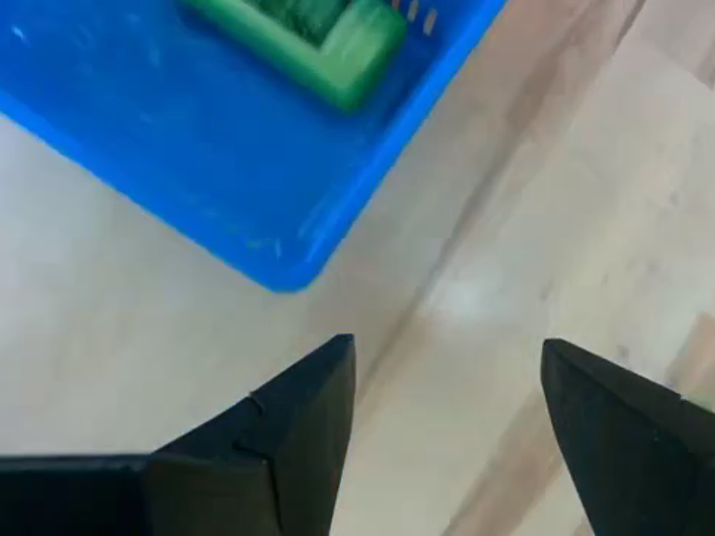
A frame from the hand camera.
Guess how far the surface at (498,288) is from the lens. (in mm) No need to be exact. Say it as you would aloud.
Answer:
One hundred seventy-four millimetres
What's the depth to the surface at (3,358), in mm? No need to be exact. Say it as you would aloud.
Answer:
One hundred seventy-two millimetres
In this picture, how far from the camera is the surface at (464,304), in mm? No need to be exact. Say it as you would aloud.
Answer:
One hundred seventy-four millimetres
